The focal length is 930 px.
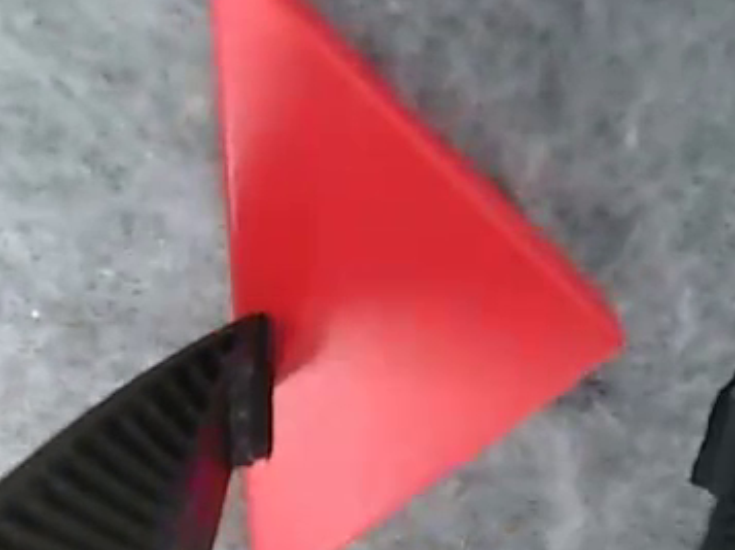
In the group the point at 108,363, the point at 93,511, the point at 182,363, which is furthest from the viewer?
the point at 108,363

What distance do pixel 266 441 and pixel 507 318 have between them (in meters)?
0.034

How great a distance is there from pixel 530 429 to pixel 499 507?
1.4cm

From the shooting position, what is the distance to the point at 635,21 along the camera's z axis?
111 mm

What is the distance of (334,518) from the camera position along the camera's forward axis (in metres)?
0.136

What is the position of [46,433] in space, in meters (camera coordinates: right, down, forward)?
(-0.047, 0.023, 0.136)

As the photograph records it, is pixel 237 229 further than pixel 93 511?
Yes

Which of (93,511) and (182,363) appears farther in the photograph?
(182,363)

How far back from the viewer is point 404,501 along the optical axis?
0.133 meters

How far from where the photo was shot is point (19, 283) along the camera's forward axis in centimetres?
12.6

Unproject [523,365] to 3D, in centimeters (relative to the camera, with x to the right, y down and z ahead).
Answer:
(2.0, 1.2, 12.1)

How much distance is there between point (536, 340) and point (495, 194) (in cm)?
1.9

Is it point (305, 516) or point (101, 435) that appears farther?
point (305, 516)

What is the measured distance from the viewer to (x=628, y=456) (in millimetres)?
139

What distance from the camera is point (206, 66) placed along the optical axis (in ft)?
0.369

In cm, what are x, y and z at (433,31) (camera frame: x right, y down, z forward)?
(0.8, -3.0, 11.1)

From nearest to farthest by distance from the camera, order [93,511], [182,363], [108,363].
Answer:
[93,511]
[182,363]
[108,363]

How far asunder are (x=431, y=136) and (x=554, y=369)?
0.111 ft

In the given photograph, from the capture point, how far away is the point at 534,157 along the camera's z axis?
0.389 feet

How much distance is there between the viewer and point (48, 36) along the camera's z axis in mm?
111

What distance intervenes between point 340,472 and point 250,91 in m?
0.055

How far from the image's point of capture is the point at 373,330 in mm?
122

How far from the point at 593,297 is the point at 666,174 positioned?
18 mm
